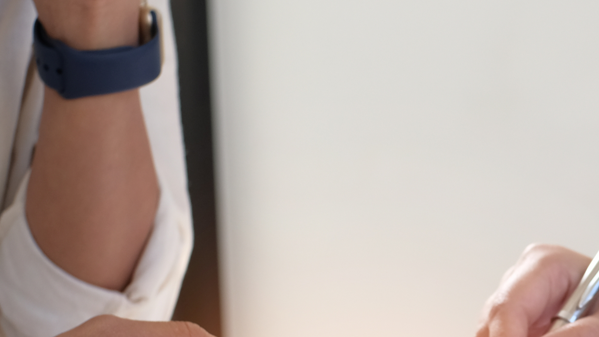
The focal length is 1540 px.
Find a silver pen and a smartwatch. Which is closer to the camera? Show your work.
Silver pen: pixel (563, 318), depth ≈ 68.4 cm
Smartwatch: pixel (99, 61), depth ≈ 81.5 cm
Compare the depths: 68.4 < 81.5
Answer: silver pen
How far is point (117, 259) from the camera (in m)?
0.863
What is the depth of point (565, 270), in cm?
71.0
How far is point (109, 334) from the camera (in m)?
0.630
